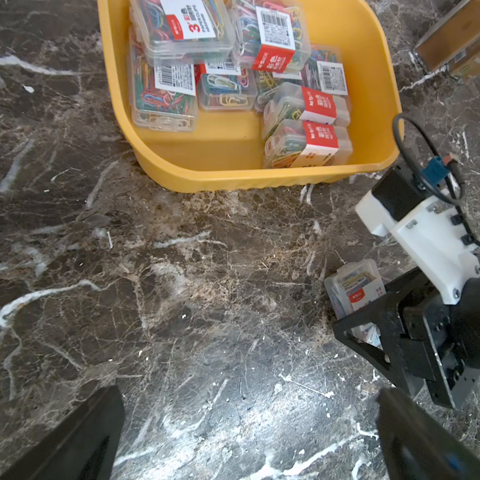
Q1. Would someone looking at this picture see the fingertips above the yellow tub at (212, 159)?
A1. no

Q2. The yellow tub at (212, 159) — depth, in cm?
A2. 24.4 cm

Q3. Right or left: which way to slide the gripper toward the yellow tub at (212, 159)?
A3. left

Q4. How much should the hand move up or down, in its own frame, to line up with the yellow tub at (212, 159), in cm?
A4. 4.2 cm up

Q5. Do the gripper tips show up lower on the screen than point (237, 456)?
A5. no

